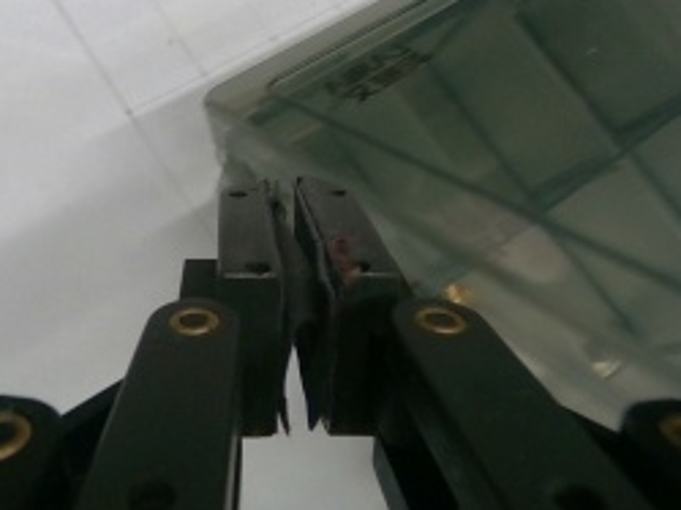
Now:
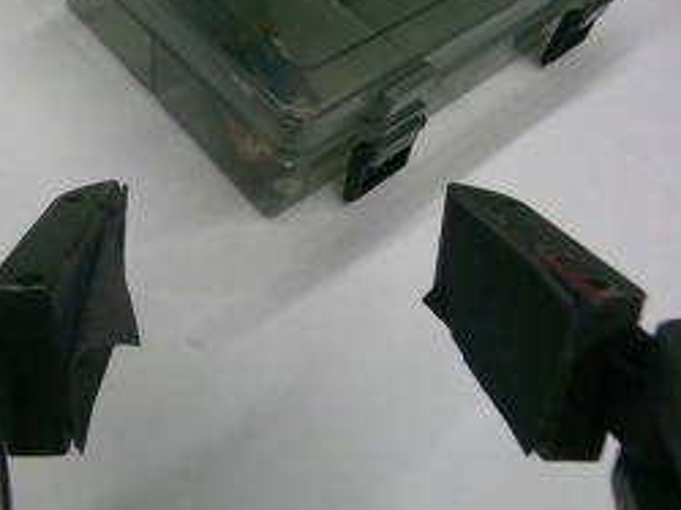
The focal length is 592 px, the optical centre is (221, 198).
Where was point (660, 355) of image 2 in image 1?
on the gripper
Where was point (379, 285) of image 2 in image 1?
out of view
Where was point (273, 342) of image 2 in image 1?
out of view
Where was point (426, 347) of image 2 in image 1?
out of view
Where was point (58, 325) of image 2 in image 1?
on the gripper
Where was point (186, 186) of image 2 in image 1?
[360, 481]
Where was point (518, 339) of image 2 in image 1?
on the gripper
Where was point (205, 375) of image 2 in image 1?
out of view
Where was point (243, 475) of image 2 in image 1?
out of view
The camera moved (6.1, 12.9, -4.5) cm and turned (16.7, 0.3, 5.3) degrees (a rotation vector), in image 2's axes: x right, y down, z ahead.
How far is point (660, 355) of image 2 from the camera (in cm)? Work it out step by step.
Same point in image 1: it moves with the camera, so can't triangulate
Estimated depth ≈ 6.3 cm
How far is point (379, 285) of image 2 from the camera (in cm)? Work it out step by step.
Same point in image 1: out of view, so can't triangulate
Estimated depth ≈ 17.4 cm
